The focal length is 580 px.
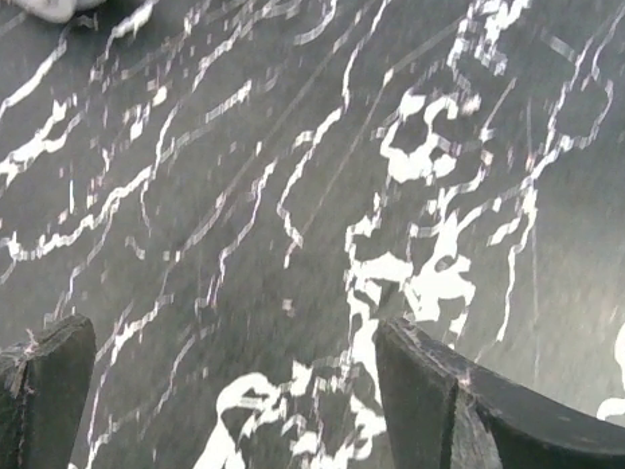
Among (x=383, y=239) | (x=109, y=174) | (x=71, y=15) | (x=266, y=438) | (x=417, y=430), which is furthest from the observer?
(x=71, y=15)

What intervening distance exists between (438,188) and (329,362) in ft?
0.252

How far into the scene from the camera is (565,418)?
83mm

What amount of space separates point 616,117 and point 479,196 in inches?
2.21

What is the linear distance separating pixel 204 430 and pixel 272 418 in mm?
25

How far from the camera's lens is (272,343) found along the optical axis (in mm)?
208

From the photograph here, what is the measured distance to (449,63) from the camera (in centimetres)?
25.1

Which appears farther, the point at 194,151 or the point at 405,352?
the point at 194,151

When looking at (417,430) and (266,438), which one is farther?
(266,438)

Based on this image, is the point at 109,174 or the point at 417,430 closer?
the point at 417,430

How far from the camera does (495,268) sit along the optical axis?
202 mm

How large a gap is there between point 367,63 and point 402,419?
0.180 meters

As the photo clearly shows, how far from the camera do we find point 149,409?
0.679ft

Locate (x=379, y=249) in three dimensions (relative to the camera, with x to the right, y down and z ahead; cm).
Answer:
(2.4, 0.6, 21.7)

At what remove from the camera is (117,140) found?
282 millimetres

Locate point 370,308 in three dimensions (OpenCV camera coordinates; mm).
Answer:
(20, 26, 206)

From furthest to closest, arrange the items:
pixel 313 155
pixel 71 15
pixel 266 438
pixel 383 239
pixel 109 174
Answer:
pixel 71 15
pixel 109 174
pixel 313 155
pixel 383 239
pixel 266 438

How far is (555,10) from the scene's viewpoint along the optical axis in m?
0.251

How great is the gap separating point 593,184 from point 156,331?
16.7 cm

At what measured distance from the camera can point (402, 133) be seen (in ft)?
0.787

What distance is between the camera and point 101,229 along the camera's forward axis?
256 millimetres

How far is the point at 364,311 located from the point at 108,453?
0.106 m

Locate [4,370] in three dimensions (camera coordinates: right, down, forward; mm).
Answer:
(-54, 24, 97)
